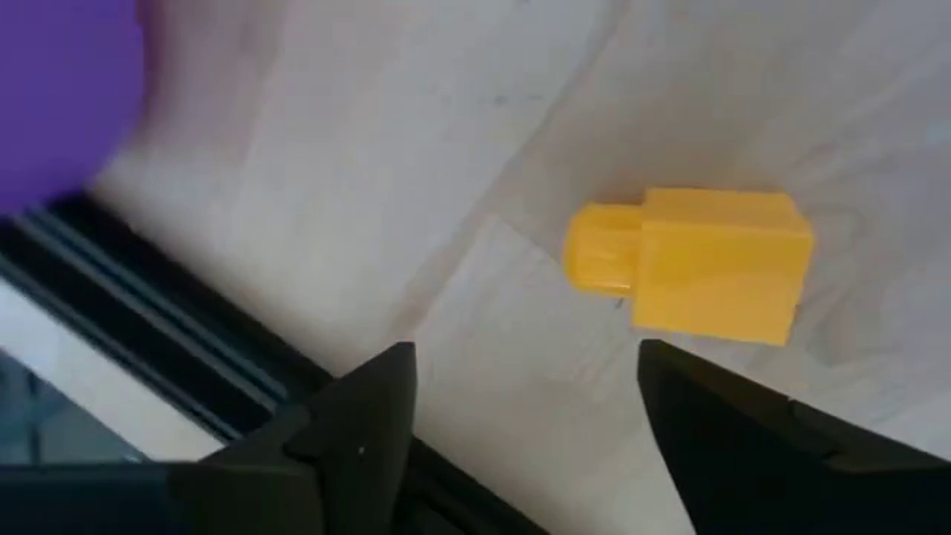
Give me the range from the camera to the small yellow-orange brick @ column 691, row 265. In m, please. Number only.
0.120

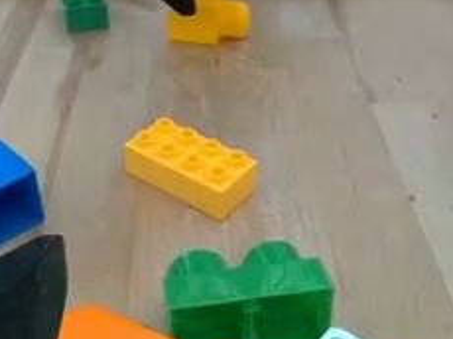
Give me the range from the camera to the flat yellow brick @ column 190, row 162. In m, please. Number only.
0.322

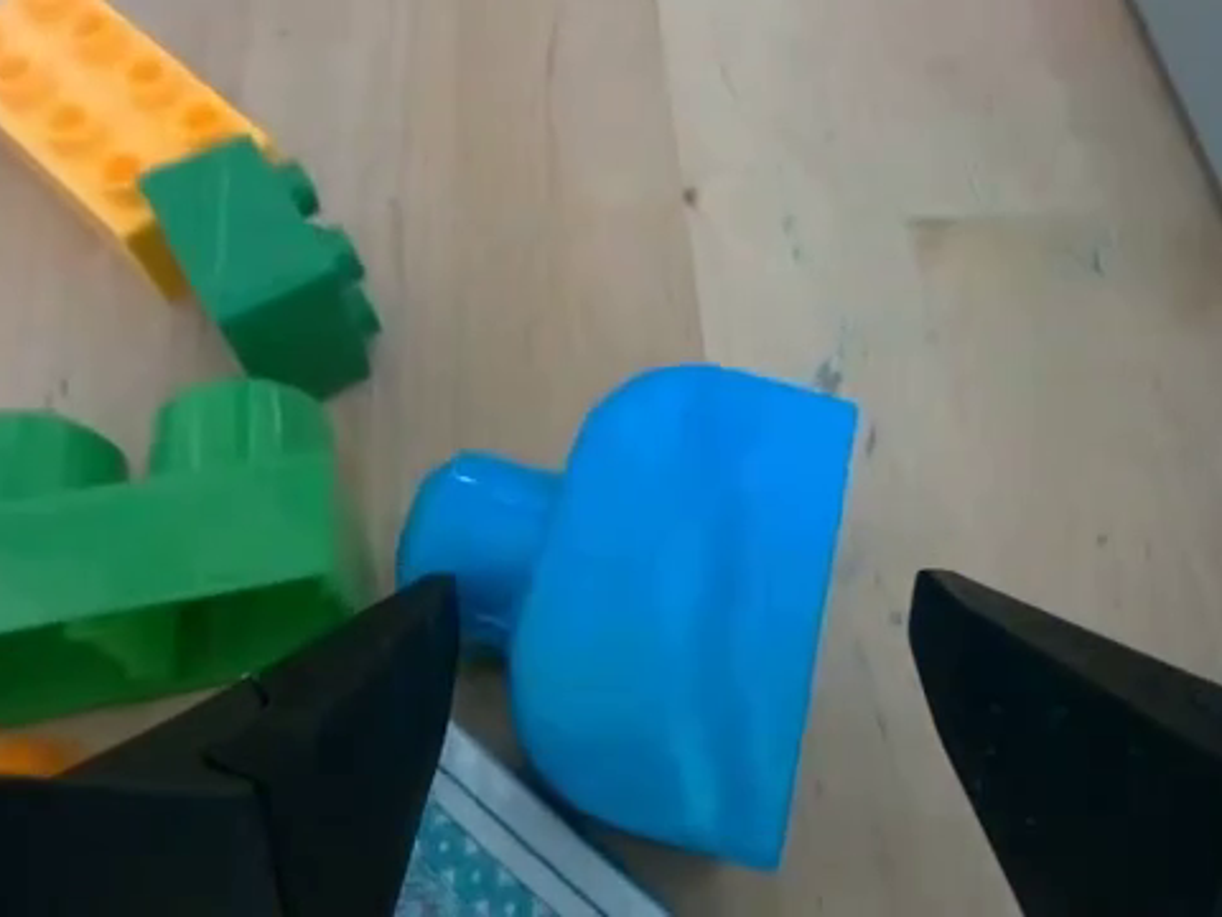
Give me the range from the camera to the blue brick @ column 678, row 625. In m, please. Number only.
0.102

